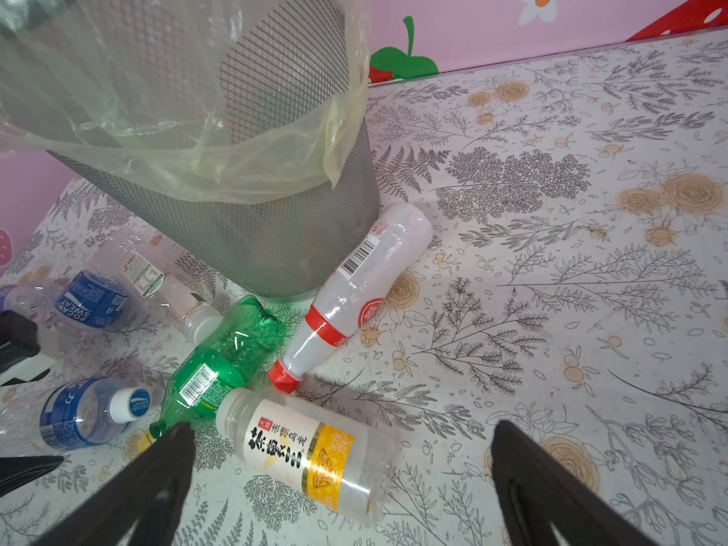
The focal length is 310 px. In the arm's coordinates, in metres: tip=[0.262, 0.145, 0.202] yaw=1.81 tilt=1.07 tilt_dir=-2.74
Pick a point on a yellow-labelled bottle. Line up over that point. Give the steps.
Yellow-labelled bottle: at (303, 449)
Spot straight below the gripper: (406, 464)
Gap right in the image ≈ -0.068 m
Gap up in the image ≈ 0.008 m
Image right, in the arm's axes = (cos(yaw), sin(yaw)) = (cos(1.81), sin(1.81)) = (-0.237, 0.972)
Image up, in the arm's axes = (-sin(yaw), cos(yaw)) = (-0.972, -0.237)
Move = gap right × image right + gap up × image up = -0.068 × (-0.237, 0.972) + 0.008 × (-0.972, -0.237) = (0.008, -0.068) m
Goal = tip + move = (0.262, 0.145) + (0.008, -0.068) = (0.270, 0.077) m
Distance to move = √(0.008² + (-0.068)²) = 0.068 m
Already lined up (within 0.02 m)? 0.068 ≥ 0.02, so no
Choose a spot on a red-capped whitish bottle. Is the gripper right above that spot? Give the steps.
Red-capped whitish bottle: at (351, 299)
Spot straight below the gripper: (406, 464)
Gap right in the image ≈ -0.031 m
Gap up in the image ≈ 0.121 m
Image right, in the arm's axes = (cos(yaw), sin(yaw)) = (cos(1.81), sin(1.81)) = (-0.237, 0.972)
Image up, in the arm's axes = (-sin(yaw), cos(yaw)) = (-0.972, -0.237)
Move = gap right × image right + gap up × image up = -0.031 × (-0.237, 0.972) + 0.121 × (-0.972, -0.237) = (-0.110, -0.059) m
Goal = tip + move = (0.262, 0.145) + (-0.110, -0.059) = (0.152, 0.086) m
Distance to move = √((-0.110)² + (-0.059)²) = 0.125 m
Lined up (within 0.02 m)? 0.125 ≥ 0.02, so no
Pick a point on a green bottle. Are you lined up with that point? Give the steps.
Green bottle: at (224, 365)
Spot straight below the gripper: (406, 464)
Gap right in the image ≈ -0.154 m
Gap up in the image ≈ 0.075 m
Image right, in the arm's axes = (cos(yaw), sin(yaw)) = (cos(1.81), sin(1.81)) = (-0.237, 0.972)
Image up, in the arm's axes = (-sin(yaw), cos(yaw)) = (-0.972, -0.237)
Move = gap right × image right + gap up × image up = -0.154 × (-0.237, 0.972) + 0.075 × (-0.972, -0.237) = (-0.036, -0.167) m
Goal = tip + move = (0.262, 0.145) + (-0.036, -0.167) = (0.226, -0.022) m
Distance to move = √((-0.036)² + (-0.167)²) = 0.171 m
Lined up (within 0.02 m)? 0.171 ≥ 0.02, so no
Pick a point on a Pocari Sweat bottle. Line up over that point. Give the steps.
Pocari Sweat bottle: at (96, 299)
Spot straight below the gripper: (406, 464)
Gap right in the image ≈ -0.362 m
Gap up in the image ≈ 0.170 m
Image right, in the arm's axes = (cos(yaw), sin(yaw)) = (cos(1.81), sin(1.81)) = (-0.237, 0.972)
Image up, in the arm's axes = (-sin(yaw), cos(yaw)) = (-0.972, -0.237)
Move = gap right × image right + gap up × image up = -0.362 × (-0.237, 0.972) + 0.170 × (-0.972, -0.237) = (-0.079, -0.392) m
Goal = tip + move = (0.262, 0.145) + (-0.079, -0.392) = (0.183, -0.247) m
Distance to move = √((-0.079)² + (-0.392)²) = 0.400 m
Already lined up (within 0.02 m)? 0.400 ≥ 0.02, so no
